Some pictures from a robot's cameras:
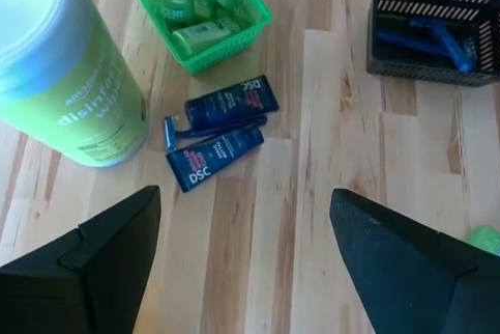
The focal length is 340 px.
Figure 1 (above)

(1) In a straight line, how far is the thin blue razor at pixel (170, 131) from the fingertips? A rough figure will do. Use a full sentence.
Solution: Distance from the claw tips to the thin blue razor at pixel (170, 131) is estimated at 27 centimetres.
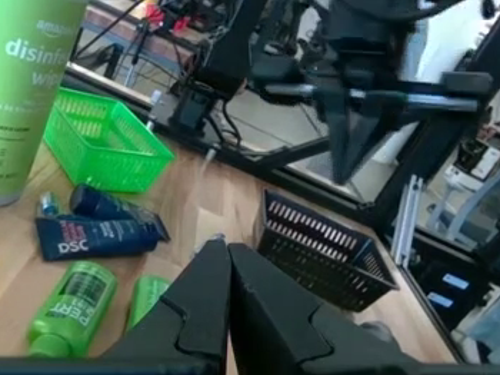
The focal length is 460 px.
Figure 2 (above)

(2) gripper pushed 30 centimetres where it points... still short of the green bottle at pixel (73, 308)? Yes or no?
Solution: no
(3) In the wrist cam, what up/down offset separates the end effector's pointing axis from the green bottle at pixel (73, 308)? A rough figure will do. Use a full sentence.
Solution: Measured in the wrist cam image, the green bottle at pixel (73, 308)'s vertical distance from the end effector's aim line is 12 centimetres down.
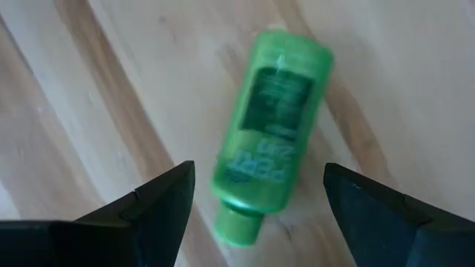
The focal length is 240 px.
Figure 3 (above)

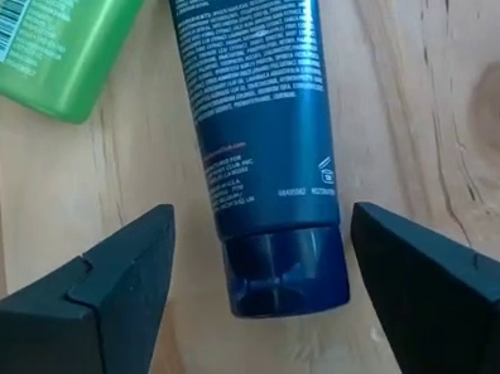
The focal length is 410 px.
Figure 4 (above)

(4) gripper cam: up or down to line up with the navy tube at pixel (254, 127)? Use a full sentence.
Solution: To point straight at the navy tube at pixel (254, 127), the robot's hand shifts in its camera picture up.
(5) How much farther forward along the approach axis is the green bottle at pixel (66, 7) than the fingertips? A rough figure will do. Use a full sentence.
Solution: The gripper's remaining advance to be level with the green bottle at pixel (66, 7) is 2 centimetres.
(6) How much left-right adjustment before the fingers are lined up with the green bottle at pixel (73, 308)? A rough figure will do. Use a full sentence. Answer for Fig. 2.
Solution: The lateral move that lines the hand up with the green bottle at pixel (73, 308) is 8 centimetres to the left.
